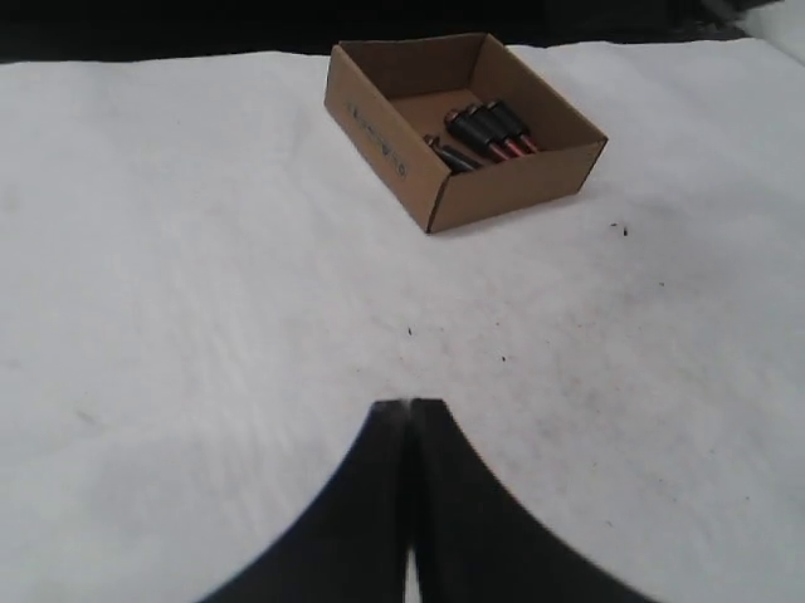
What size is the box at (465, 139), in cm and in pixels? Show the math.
Real size ≈ 17.6 cm
Opposite edges: (355, 41), (537, 203)
Size in the image = sqrt((537 - 355)^2 + (203 - 41)^2) = 244 px
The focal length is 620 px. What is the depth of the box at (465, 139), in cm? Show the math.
Depth = focal length * real size / size in the image = 620 * 17.6 / 244 = 44.7 cm
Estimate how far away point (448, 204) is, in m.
0.39
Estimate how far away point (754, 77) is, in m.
0.71
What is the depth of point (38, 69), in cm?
44.9
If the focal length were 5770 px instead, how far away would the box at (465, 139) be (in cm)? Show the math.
Depth = focal length * real size / size in the image = 5770 * 17.6 / 244 = 416.2 cm
